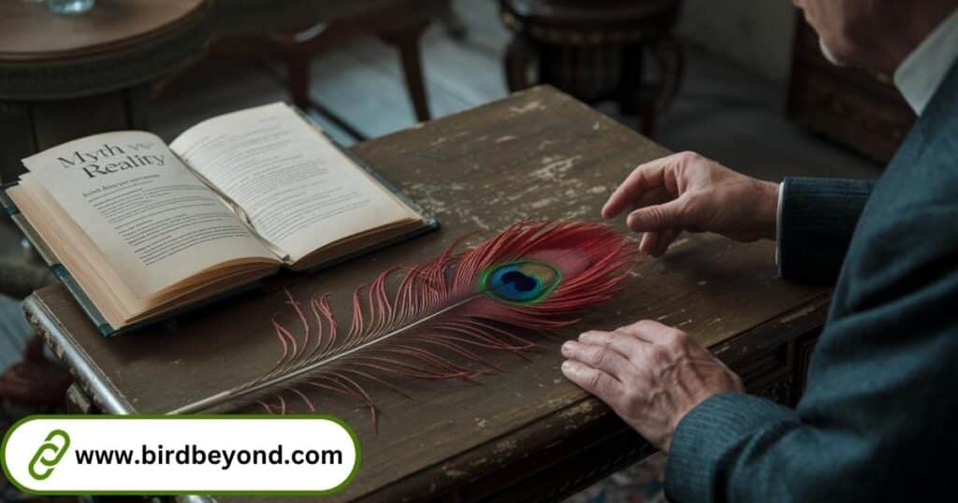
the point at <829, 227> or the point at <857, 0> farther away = The point at <829, 227>
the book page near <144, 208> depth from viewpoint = 1.51 m
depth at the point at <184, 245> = 1.48 m
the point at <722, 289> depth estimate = 1.49 m
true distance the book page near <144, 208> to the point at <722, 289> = 0.50 m
